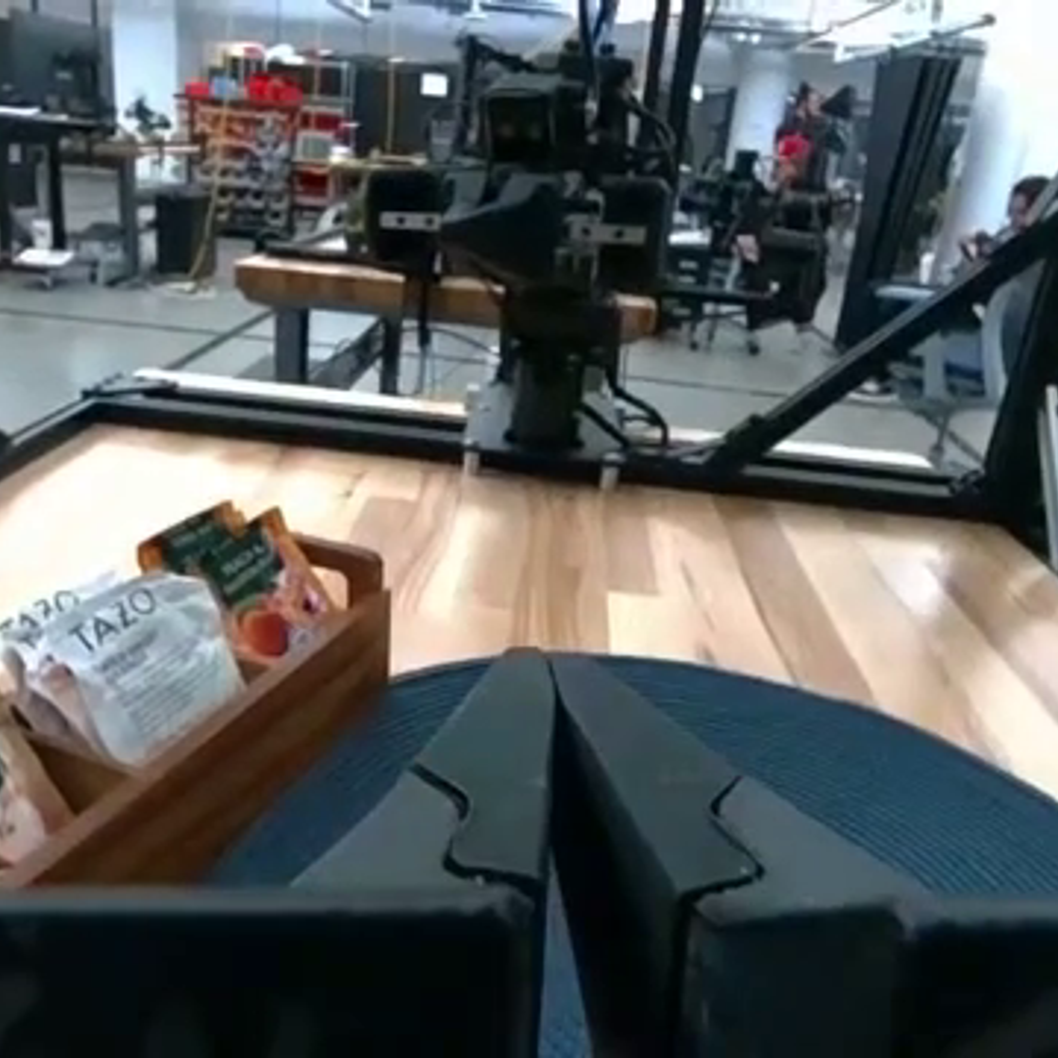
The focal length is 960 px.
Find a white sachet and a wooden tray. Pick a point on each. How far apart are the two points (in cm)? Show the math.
White sachet: at (136, 665), depth ≈ 32.5 cm
Wooden tray: at (163, 812), depth ≈ 30.0 cm
Offset across the image ≈ 4.6 cm
Depth offset = 32.5 - 30.0 = 2.5 cm
Straight-line distance = sqrt(offset across the image^2 + depth offset^2) = sqrt(4.6^2 + 2.5^2) = 5.2 cm
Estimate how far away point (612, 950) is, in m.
0.08
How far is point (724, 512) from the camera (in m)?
0.64
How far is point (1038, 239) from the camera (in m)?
0.65
